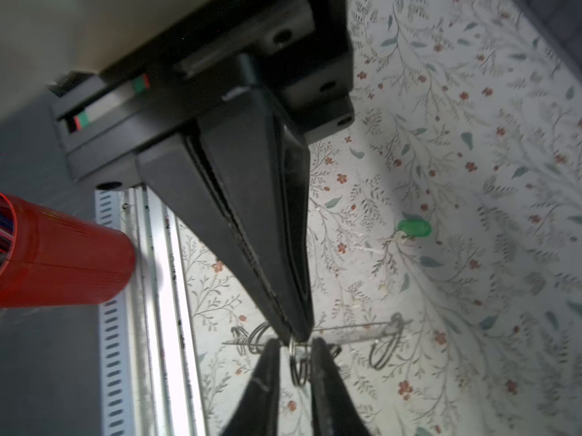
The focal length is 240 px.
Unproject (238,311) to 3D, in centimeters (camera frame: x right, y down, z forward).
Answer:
(-7.4, 12.3, 35.0)

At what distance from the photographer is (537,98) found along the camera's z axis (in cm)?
39.5

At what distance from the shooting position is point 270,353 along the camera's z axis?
3.29 inches

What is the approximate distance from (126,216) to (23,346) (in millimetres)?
215

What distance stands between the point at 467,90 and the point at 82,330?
0.70 metres

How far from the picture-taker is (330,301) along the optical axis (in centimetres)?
34.2

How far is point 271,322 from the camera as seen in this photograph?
0.09 m

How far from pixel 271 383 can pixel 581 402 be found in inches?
17.19

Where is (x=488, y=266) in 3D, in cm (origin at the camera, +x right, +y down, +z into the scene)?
(27.3, 6.3, 33.4)

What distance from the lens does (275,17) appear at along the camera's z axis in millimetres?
65

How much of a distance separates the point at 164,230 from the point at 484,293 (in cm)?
47.3

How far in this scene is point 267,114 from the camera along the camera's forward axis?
0.07 metres

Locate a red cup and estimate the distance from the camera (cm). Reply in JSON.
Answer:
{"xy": [43, 256], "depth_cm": 25.7}

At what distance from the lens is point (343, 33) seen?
0.07 meters

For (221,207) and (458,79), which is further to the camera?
(458,79)

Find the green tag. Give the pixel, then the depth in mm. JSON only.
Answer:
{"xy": [413, 227], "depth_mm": 357}

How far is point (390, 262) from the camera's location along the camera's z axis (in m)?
0.35

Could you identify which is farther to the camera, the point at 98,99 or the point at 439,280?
the point at 439,280

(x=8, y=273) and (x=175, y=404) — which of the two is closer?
(x=8, y=273)
